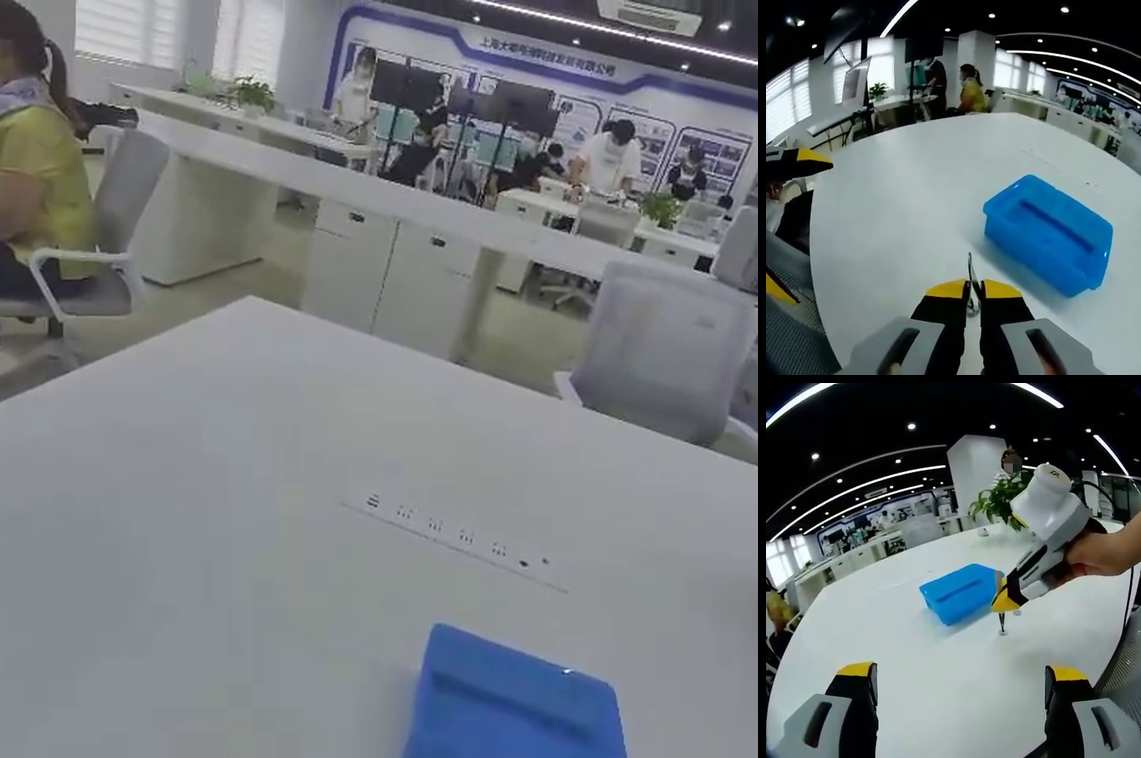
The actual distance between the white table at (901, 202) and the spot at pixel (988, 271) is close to 18.1 cm.
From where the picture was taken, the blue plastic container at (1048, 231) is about 21.5 cm away.
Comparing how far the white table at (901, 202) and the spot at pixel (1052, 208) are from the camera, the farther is the white table at (901, 202).
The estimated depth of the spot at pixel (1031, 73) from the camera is 426.5 cm.
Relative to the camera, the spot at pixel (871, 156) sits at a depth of 43.7 cm.
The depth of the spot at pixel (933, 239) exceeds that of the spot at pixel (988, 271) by 4.0 cm.
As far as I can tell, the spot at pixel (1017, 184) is 23.1 cm from the camera.
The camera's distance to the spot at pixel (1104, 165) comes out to 43.9 cm.
